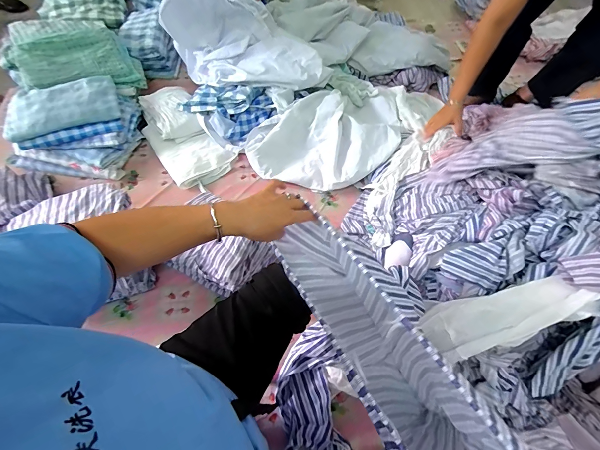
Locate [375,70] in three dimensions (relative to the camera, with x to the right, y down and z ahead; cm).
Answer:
(35.2, -72.1, 136.9)

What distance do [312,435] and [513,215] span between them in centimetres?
79.0

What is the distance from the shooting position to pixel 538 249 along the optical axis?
2.421 feet

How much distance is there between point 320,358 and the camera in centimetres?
77.0

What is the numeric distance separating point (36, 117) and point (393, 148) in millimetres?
1281

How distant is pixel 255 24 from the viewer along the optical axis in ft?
3.861

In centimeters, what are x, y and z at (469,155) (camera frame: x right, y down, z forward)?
(49.5, -20.3, 85.7)

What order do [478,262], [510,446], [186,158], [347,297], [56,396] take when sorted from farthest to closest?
[186,158] > [478,262] > [347,297] > [510,446] > [56,396]

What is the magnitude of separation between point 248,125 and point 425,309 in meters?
0.911

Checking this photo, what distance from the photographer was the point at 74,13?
1456 mm

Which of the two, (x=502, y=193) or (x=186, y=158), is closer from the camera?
(x=502, y=193)

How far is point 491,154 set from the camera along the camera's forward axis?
2.707ft

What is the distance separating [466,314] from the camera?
71.2 centimetres

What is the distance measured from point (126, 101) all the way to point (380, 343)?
4.419ft

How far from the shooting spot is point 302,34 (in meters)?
1.397

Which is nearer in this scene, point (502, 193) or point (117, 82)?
point (502, 193)

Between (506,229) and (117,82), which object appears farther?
(117,82)

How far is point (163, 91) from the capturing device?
126.7cm

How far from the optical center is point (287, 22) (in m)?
1.376

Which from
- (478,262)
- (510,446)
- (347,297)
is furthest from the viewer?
(478,262)

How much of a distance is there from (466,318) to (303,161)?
717mm

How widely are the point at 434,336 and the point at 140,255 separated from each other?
700mm

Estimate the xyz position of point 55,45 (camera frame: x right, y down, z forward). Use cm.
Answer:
(-99.2, -73.0, 119.1)
